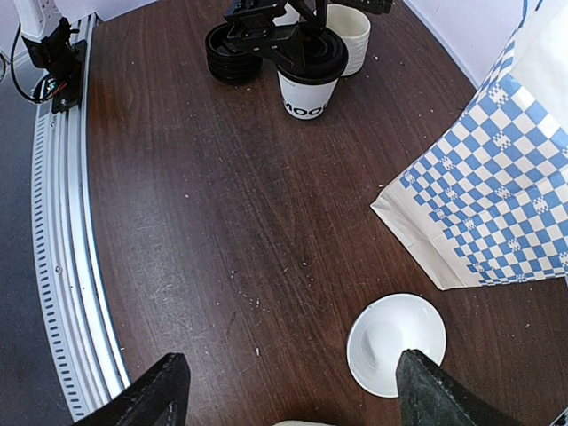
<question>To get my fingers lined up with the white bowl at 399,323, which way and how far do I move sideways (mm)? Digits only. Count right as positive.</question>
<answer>+133</answer>
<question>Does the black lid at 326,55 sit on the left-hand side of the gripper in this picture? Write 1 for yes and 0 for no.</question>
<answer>0</answer>
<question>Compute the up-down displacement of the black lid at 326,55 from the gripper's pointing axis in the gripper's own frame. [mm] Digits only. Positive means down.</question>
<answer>-124</answer>
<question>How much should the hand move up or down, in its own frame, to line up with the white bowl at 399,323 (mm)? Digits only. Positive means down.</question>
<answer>+172</answer>
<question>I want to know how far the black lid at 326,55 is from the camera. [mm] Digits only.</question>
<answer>309</answer>
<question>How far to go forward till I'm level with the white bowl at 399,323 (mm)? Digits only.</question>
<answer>188</answer>
